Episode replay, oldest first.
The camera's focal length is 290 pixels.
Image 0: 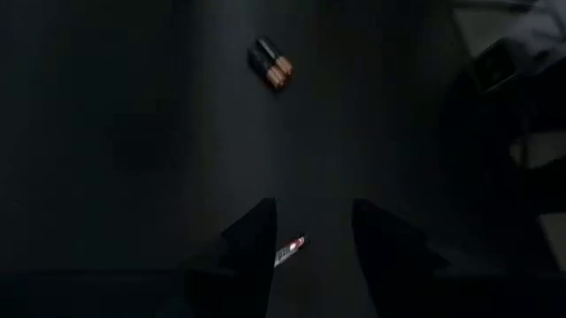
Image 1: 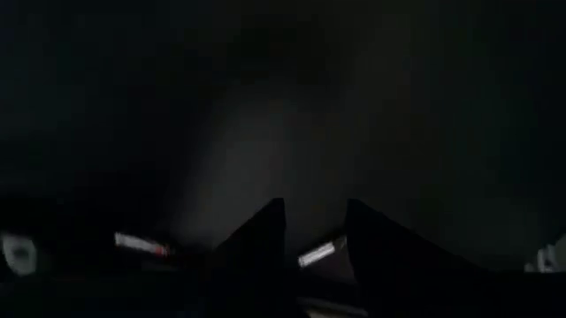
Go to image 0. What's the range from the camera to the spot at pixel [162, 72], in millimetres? 263
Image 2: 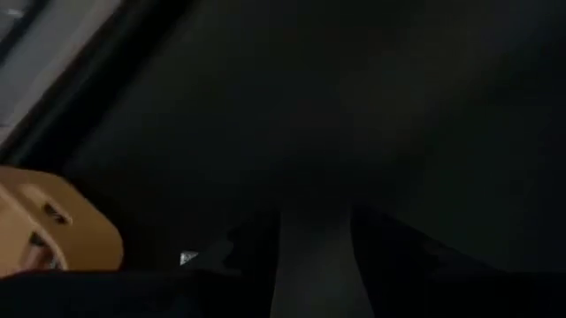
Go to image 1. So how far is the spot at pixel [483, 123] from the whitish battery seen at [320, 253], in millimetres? 153
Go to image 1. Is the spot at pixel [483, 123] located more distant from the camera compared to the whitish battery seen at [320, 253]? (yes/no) No.
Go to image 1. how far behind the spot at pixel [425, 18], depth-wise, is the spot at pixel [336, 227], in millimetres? 65
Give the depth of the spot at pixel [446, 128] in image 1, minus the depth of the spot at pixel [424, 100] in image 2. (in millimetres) 30
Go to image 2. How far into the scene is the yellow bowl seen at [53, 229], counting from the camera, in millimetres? 138
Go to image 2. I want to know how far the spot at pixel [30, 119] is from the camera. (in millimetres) 173
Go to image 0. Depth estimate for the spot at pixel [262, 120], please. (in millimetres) 265
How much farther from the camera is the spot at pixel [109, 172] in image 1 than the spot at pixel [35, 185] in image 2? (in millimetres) 39
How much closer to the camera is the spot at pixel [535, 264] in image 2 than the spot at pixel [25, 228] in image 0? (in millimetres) 39
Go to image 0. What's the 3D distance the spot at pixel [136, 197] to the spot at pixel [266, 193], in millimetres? 102
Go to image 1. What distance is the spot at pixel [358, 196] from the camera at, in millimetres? 219
